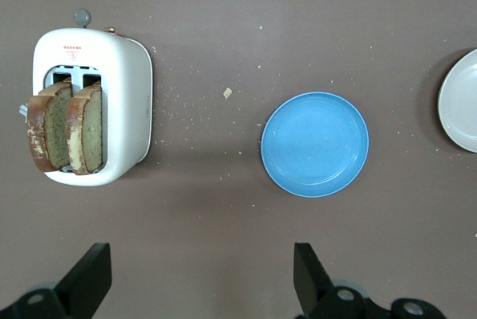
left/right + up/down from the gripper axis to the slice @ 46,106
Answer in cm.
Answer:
20.0cm to the left / 7.4cm up
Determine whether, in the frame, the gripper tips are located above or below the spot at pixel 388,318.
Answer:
above
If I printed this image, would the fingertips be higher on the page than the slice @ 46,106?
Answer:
no
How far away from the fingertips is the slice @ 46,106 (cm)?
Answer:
29.9cm
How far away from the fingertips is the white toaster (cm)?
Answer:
34.4cm
